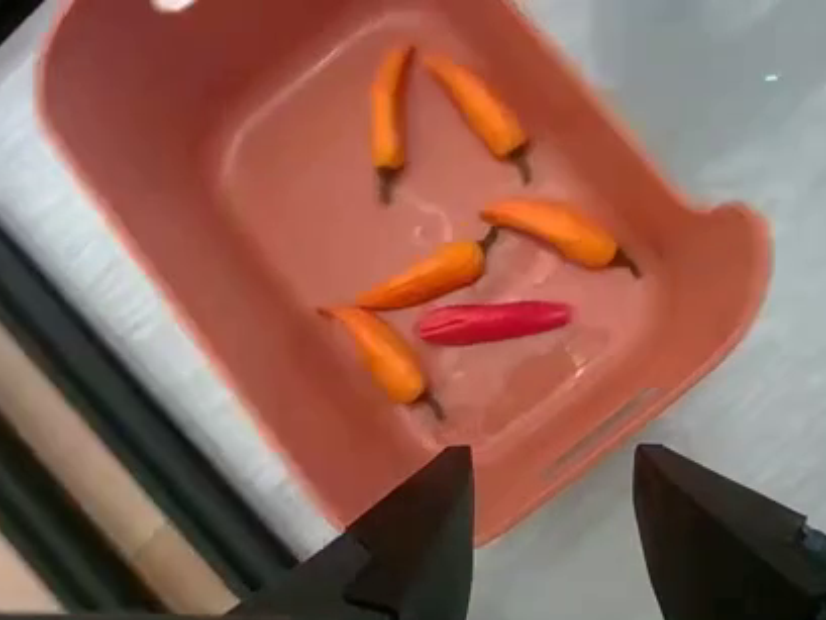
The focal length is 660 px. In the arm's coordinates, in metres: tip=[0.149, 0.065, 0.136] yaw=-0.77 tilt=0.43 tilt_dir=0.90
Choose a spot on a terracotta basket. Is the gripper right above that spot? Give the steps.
Terracotta basket: pixel (687, 303)
Going straight down, the gripper lands at: (535, 453)
Gap right in the image: about 0.052 m
Gap up in the image: about 0.051 m
Image right, in the arm's axes = (cos(yaw), sin(yaw)) = (cos(-0.77), sin(-0.77)) = (0.718, -0.696)
Image up, in the arm's axes = (-sin(yaw), cos(yaw)) = (0.696, 0.718)
Move = gap right * image right + gap up * image up = 0.052 * (0.718, -0.696) + 0.051 * (0.696, 0.718) = (0.073, 0.000) m
Goal = tip + move = (0.149, 0.065) + (0.073, 0.000) = (0.222, 0.065) m
Distance to move = sqrt(0.073^2 + 0.000^2) = 0.073 m
Lined up (within 0.02 m)? 0.073 >= 0.02, so no
